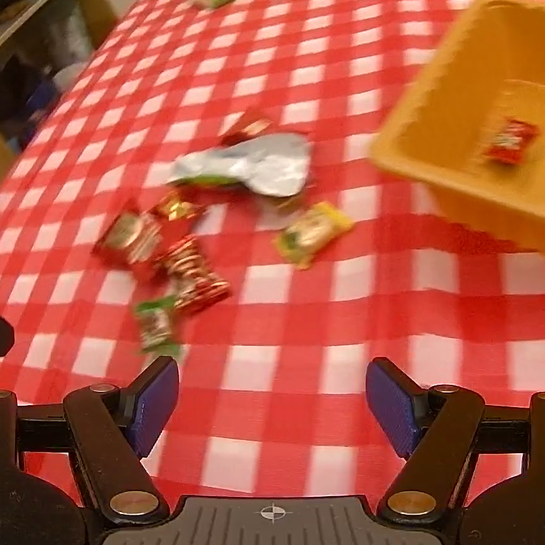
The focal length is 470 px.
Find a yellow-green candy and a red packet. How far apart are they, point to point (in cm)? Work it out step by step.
Yellow-green candy: at (313, 232), depth ≈ 28.5 cm
Red packet: at (129, 237), depth ≈ 31.1 cm
Offset across the image ≈ 12.1 cm
Depth offset = 31.1 - 28.5 = 2.6 cm
Total distance = √(offset across the image² + depth offset²) = √(12.1² + 2.6²) = 12.4 cm
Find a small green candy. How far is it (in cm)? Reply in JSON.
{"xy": [155, 325], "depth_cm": 27.9}
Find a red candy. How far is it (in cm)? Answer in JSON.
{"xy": [509, 140], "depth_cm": 27.0}
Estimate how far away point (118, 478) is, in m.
0.062
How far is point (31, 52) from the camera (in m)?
1.269
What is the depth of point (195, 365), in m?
0.269
